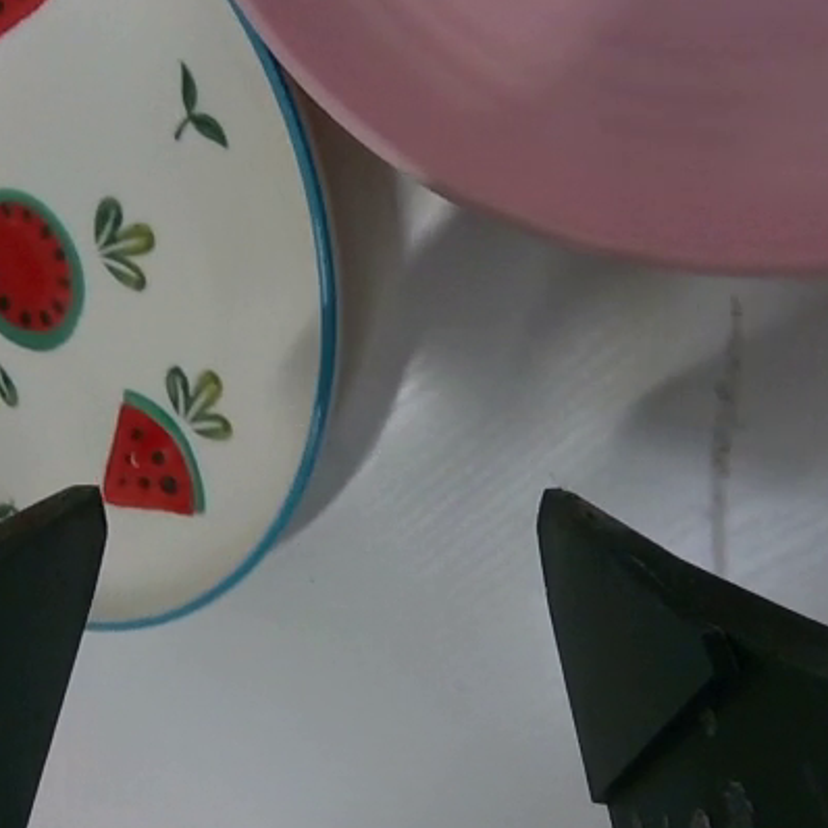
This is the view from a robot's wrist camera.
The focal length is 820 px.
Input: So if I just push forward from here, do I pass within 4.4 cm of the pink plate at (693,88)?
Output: No
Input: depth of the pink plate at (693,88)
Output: About 13.2 cm.
